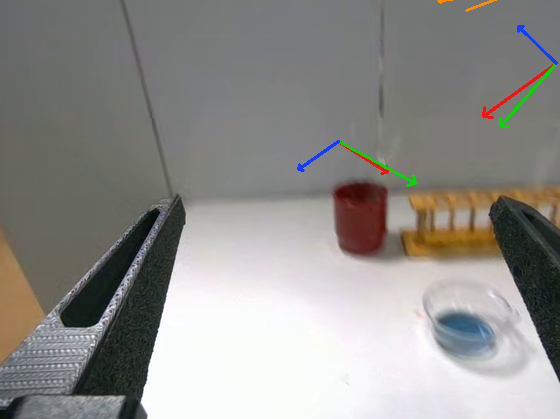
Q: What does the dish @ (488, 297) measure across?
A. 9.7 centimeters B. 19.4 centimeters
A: A. 9.7 centimeters
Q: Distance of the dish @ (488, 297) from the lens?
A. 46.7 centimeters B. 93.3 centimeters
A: A. 46.7 centimeters
